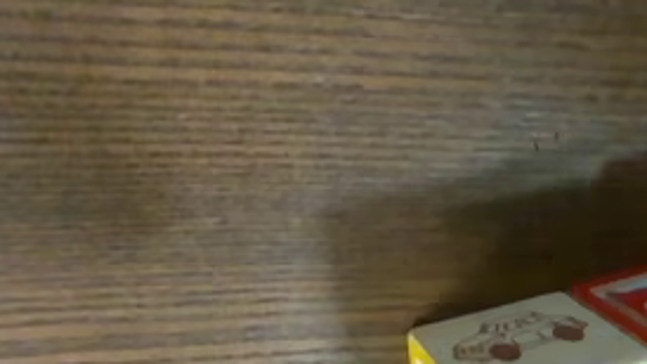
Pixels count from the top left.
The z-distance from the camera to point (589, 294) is 13.3 cm.
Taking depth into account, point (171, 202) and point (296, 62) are 2.9 cm apart.
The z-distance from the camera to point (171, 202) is 12.2 cm.
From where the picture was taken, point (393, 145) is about 12.8 cm away.
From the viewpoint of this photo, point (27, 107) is 11.4 cm away.
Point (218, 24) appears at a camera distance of 11.8 cm.
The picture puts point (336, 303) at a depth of 13.1 cm.
